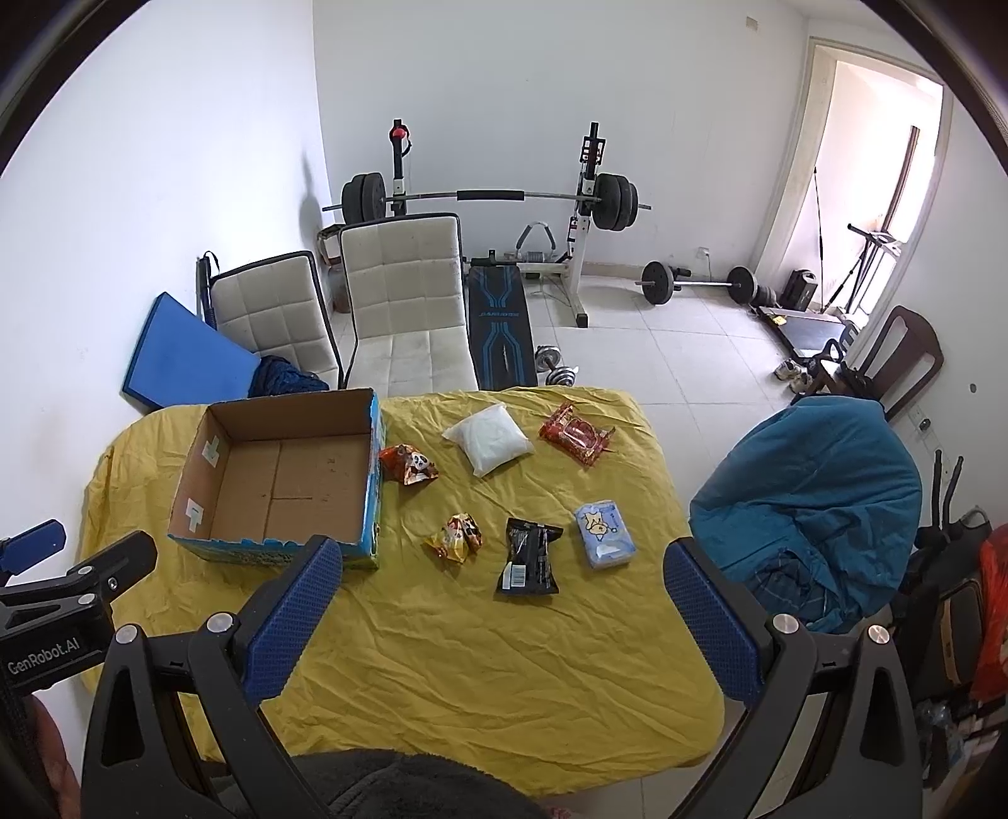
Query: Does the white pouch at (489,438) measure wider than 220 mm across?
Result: No.
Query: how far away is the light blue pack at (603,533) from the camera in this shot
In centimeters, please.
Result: 52.6 cm.
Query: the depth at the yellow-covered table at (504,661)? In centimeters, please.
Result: 45.0 cm.
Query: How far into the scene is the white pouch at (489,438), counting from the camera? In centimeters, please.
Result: 62.1 cm.
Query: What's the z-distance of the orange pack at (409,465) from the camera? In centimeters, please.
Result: 58.0 cm.
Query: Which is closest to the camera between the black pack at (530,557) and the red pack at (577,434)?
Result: The black pack.
